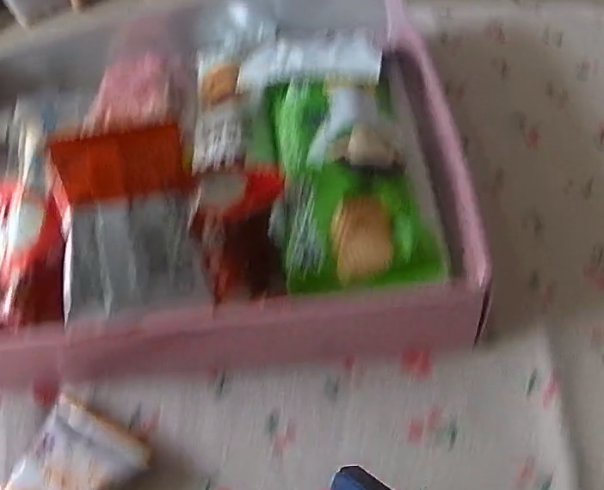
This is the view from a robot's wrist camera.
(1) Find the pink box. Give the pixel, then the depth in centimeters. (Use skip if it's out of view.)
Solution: (166,346), 22cm
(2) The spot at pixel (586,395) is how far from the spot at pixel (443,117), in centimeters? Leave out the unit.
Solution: 12
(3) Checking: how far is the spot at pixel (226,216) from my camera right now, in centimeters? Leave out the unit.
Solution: 23
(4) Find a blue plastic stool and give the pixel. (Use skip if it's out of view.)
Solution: skip
